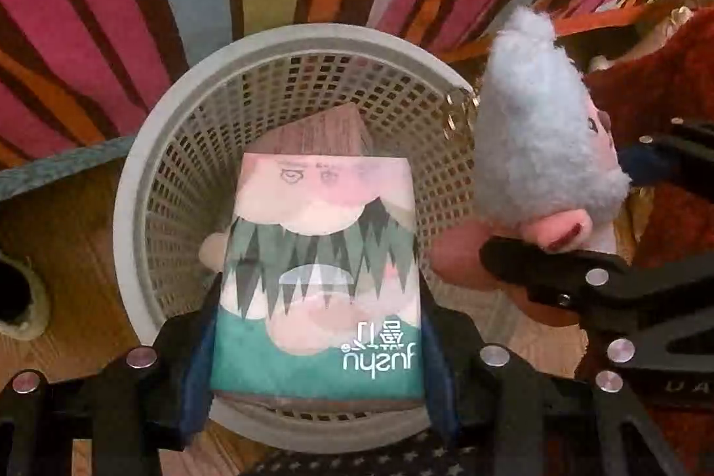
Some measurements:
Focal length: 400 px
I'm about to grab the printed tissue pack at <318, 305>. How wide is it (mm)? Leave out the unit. 48
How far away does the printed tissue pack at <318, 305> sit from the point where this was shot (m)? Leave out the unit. 0.089
